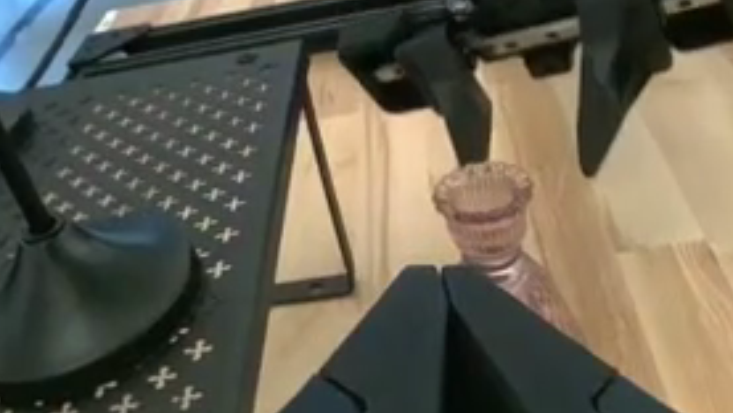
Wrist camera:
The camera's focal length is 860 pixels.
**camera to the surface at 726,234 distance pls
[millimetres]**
The camera is 438 mm from the surface at 726,234.

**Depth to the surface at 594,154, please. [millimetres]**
Somewhere near 397 mm.

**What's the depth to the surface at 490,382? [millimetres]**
Roughly 77 mm from the viewpoint.

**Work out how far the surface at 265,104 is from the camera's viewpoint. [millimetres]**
Maybe 343 mm.

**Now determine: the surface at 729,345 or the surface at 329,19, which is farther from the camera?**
The surface at 329,19 is more distant.

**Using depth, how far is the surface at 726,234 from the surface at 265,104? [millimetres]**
250 mm

